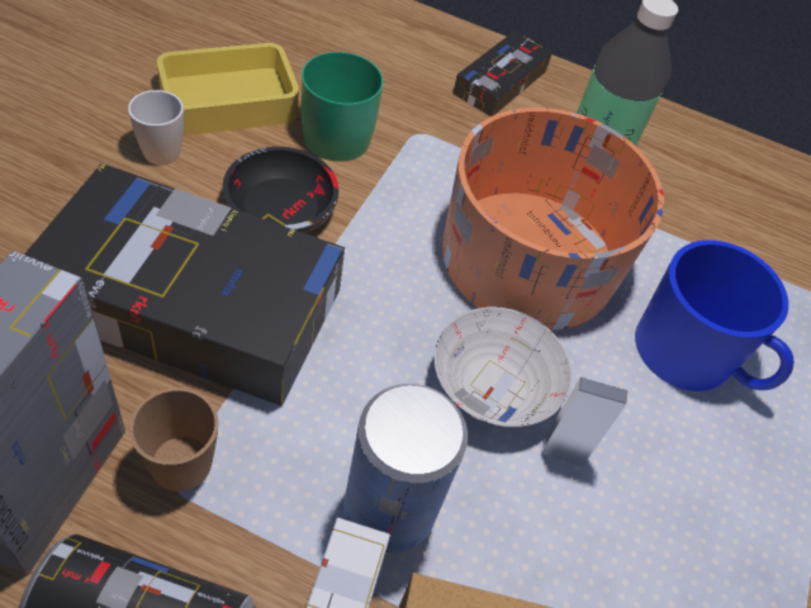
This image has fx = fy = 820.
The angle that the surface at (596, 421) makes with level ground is 90 deg.
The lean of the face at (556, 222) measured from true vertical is 90 deg.
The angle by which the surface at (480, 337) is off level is 45 deg.
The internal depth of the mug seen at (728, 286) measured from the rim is 0.083 m.
